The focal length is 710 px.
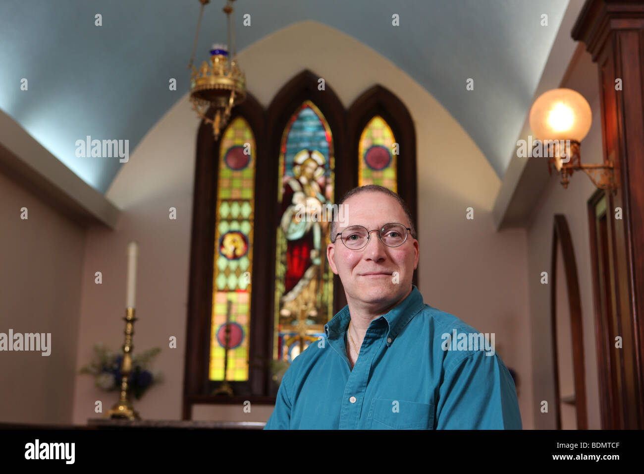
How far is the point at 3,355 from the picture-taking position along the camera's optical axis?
495 centimetres

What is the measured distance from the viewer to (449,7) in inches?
198

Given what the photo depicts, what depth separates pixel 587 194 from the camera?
4070 millimetres

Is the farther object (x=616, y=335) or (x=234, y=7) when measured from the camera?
(x=234, y=7)

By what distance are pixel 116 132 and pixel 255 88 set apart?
4.48 feet

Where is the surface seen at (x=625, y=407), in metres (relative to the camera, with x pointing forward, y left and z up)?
(2.66, -1.13, -0.64)

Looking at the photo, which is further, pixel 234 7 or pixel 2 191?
pixel 234 7

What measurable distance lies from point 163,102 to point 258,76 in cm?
93

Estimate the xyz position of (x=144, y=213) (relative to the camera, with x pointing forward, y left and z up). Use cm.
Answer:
(649, 162, 21)

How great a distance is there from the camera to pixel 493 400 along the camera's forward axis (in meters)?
1.26

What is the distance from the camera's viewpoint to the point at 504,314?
6.15m

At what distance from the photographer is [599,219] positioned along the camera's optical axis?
3.78 m

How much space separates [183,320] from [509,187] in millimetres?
2980

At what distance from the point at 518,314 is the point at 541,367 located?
2.17 feet

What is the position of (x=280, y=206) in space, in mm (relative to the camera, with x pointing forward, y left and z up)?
(6590, 387, 286)

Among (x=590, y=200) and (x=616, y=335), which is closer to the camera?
(x=616, y=335)

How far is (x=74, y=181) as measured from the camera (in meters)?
5.56

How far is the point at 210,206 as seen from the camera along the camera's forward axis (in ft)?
21.4

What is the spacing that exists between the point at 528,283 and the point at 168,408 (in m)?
3.27

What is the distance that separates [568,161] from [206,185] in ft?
13.5

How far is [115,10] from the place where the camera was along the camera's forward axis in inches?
202

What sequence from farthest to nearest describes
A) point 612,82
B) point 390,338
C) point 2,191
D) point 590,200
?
1. point 2,191
2. point 590,200
3. point 612,82
4. point 390,338

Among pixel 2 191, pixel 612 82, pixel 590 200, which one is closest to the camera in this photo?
pixel 612 82
